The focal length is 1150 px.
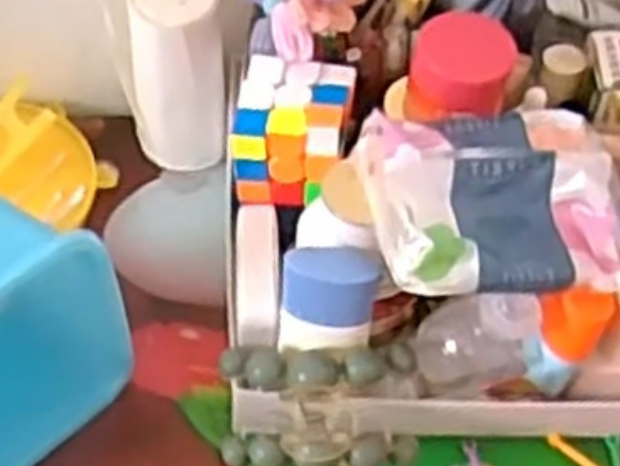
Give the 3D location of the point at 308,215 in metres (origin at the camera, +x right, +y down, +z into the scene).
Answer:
(-0.001, -0.009, 0.589)

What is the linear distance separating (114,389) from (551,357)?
0.740 feet

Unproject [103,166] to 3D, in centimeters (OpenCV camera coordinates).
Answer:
(-12.8, -4.2, 71.2)

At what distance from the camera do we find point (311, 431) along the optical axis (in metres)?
0.557

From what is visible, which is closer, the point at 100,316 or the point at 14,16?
the point at 100,316

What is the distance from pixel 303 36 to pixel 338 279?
13.2 cm

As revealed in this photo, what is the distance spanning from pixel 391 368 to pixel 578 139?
138mm

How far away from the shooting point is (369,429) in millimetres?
588

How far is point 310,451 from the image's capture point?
56.0 centimetres

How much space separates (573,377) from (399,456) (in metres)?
0.093

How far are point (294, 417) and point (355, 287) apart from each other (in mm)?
69

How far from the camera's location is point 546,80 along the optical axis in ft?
2.064

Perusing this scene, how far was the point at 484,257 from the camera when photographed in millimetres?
520

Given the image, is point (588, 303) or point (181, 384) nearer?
point (588, 303)

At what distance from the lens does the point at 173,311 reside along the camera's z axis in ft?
2.173

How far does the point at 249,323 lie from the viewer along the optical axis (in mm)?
570

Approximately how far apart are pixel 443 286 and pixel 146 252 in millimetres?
253

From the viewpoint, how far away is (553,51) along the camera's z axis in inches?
24.81

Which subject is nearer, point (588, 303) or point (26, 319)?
point (588, 303)

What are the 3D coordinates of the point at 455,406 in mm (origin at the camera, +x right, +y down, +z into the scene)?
(72, 87, 590)

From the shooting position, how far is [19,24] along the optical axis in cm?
69.9
